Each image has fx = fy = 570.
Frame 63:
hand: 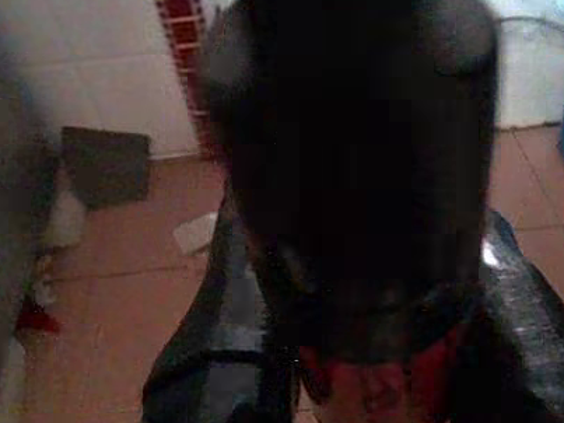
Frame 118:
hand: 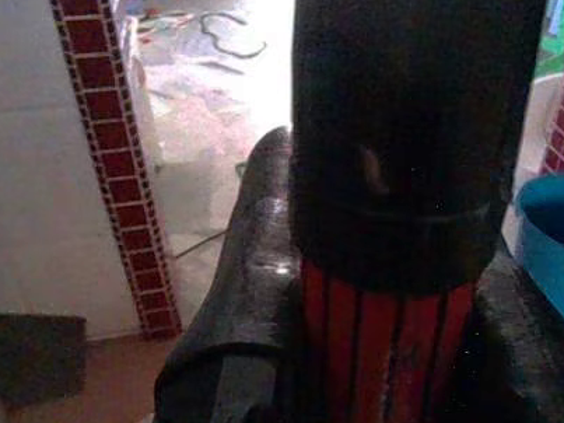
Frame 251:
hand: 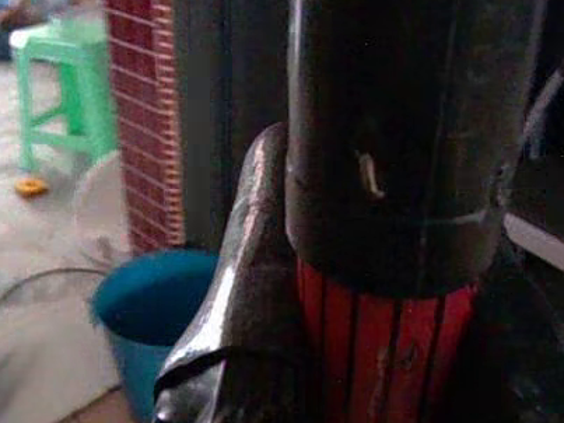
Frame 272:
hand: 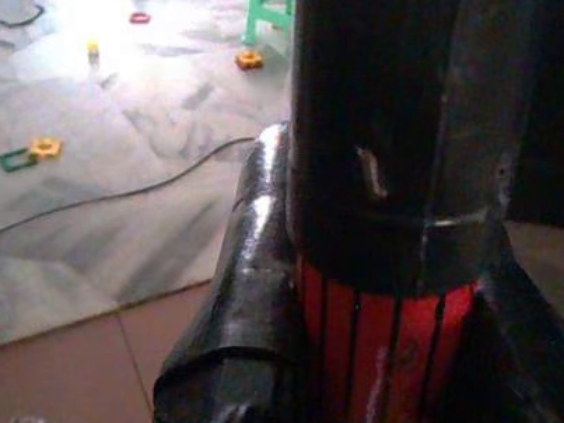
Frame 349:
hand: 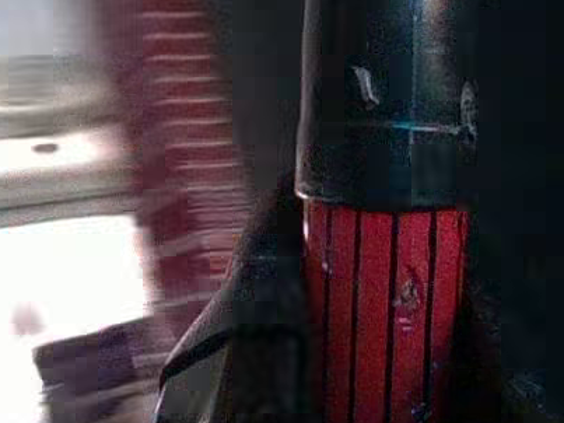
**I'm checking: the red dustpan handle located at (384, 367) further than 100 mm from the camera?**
no

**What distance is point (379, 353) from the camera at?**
66 mm

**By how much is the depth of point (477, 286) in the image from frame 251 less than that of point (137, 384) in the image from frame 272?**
870 mm

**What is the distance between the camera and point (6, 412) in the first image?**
854 mm

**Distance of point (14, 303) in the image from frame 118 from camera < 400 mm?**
no

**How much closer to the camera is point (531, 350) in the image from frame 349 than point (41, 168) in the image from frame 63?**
964 mm

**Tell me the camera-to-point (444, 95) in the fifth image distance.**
63 mm

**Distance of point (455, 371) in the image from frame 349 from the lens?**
66 mm

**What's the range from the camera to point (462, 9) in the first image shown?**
55 mm

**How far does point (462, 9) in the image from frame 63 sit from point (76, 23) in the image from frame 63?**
1024 mm

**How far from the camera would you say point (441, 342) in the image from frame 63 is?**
62 mm

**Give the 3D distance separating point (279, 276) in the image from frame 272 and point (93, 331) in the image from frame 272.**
1014 mm

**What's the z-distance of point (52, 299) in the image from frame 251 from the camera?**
1294 mm

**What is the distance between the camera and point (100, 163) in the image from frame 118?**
868 mm

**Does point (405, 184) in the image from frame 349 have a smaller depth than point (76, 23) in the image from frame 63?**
yes

